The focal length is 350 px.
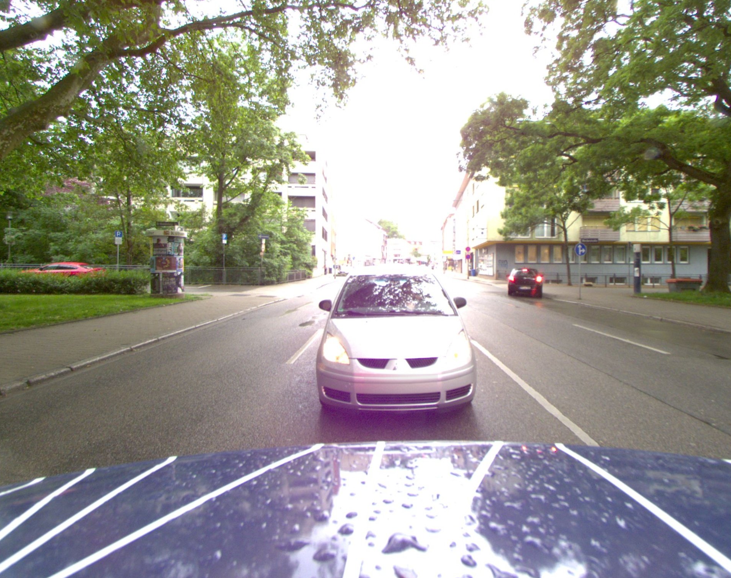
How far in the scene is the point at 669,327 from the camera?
9.32 m

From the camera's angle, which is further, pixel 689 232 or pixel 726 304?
pixel 689 232

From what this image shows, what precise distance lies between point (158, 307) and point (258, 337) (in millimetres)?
6155

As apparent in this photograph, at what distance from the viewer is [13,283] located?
16795mm

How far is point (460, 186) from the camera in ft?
197

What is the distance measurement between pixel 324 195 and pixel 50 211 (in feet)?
107

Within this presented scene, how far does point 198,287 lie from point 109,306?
1099 centimetres

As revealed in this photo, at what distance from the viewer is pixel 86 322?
9630mm

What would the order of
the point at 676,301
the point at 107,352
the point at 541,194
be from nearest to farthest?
the point at 107,352 → the point at 676,301 → the point at 541,194

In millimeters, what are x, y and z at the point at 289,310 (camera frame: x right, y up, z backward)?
(-2779, -776, -13176)

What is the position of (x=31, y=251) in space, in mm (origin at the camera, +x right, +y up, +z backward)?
(-23449, 2702, -25574)

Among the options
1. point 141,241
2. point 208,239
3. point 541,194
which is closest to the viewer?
point 541,194

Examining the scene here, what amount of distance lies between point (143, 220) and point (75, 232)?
4.36 meters

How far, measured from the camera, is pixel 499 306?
1332 cm

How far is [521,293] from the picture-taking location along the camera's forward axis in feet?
56.7

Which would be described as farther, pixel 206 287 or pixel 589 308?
pixel 206 287

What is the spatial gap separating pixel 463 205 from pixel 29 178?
5957 cm

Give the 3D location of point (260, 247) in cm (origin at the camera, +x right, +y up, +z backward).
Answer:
(-763, 309, -2593)

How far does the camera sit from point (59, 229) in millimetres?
26243

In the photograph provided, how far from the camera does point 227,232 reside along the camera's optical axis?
2620 centimetres

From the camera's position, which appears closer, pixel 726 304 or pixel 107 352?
pixel 107 352

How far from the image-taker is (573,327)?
909cm

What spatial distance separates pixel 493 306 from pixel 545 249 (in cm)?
2407
